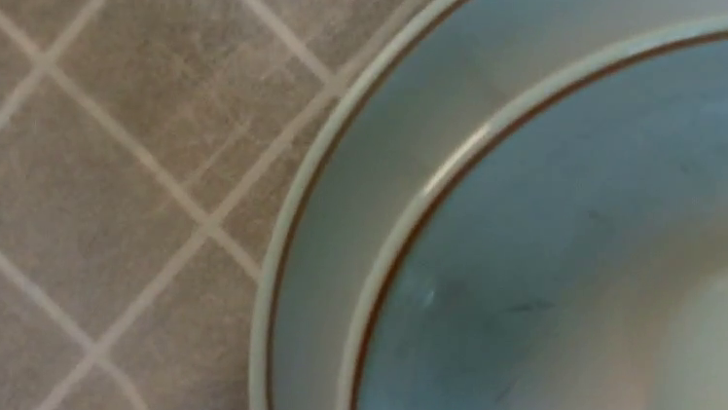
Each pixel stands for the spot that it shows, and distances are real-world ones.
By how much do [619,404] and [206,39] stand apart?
11.2cm

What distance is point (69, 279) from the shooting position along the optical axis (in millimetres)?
195

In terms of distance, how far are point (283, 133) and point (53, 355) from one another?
73 mm

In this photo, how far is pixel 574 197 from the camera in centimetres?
16.8

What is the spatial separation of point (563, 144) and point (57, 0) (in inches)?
4.24

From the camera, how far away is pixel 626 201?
0.551 ft

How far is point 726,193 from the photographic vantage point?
167 millimetres

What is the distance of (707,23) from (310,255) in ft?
0.274

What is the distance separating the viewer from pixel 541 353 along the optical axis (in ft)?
0.573

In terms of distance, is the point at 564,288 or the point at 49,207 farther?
the point at 49,207

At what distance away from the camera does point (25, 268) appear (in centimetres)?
19.6

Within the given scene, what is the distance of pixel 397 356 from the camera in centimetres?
17.7

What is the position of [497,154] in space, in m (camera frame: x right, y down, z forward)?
(0.025, -0.010, 0.168)

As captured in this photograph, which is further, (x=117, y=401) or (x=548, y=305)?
(x=117, y=401)

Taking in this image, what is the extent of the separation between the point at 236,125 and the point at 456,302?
59mm

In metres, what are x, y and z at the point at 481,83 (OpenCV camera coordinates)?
(0.022, -0.023, 0.166)

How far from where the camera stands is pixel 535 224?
0.170 m

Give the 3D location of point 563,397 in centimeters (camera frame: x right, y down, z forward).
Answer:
(4.0, 3.9, 17.5)

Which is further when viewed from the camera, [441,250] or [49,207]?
[49,207]

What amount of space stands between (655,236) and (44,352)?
13.3cm

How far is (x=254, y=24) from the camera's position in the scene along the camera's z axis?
0.184 m
